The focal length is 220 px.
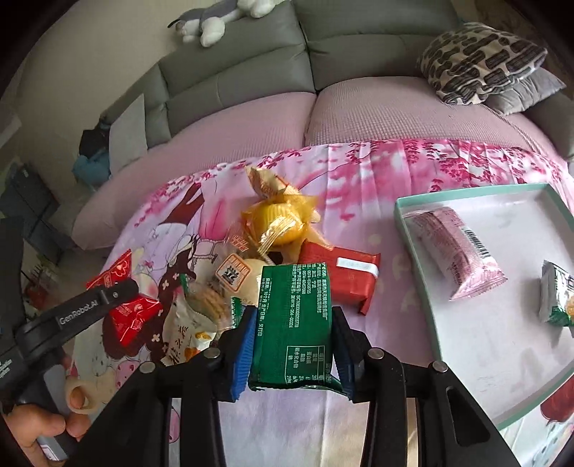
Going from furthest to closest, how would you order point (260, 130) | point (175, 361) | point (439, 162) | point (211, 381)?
1. point (260, 130)
2. point (439, 162)
3. point (175, 361)
4. point (211, 381)

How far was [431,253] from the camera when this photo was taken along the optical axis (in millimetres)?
170

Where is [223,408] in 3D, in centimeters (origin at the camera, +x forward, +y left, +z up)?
(16.2, 6.3, -14.6)

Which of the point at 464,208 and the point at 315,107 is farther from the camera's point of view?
the point at 315,107

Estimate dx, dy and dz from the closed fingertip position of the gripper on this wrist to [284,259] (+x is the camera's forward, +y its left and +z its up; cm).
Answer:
(7.6, 0.7, 3.0)

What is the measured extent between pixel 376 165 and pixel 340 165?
0.175 feet

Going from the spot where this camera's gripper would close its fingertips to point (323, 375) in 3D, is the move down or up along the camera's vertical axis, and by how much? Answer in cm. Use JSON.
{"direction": "down", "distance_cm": 2.1}

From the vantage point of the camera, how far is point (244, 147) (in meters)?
0.476

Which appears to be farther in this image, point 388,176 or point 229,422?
point 388,176

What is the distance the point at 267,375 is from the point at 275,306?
3.7 cm

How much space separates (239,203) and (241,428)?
28.9 cm

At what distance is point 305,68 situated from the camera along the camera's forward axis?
0.684m

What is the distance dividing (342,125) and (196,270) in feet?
1.314

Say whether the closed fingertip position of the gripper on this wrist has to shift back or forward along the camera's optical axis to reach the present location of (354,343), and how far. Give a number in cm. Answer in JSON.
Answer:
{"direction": "back", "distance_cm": 4.5}

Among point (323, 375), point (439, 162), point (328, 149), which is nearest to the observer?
point (323, 375)

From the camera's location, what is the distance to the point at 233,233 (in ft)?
0.734

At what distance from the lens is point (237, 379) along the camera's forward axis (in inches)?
2.80

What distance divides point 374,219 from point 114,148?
1.438 metres

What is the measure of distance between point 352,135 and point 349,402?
1.402 feet

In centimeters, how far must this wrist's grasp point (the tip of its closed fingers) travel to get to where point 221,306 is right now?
8.3

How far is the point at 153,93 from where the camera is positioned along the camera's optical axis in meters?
0.842

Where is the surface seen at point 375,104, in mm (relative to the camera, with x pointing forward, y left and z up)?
(411, -203, 355)

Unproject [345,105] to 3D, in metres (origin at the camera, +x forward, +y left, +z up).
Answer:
(0.454, -0.137, 0.372)

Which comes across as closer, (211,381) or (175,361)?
(211,381)

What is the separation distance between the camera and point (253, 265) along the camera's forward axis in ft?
0.620

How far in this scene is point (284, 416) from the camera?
14.8 centimetres

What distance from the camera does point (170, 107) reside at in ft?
2.875
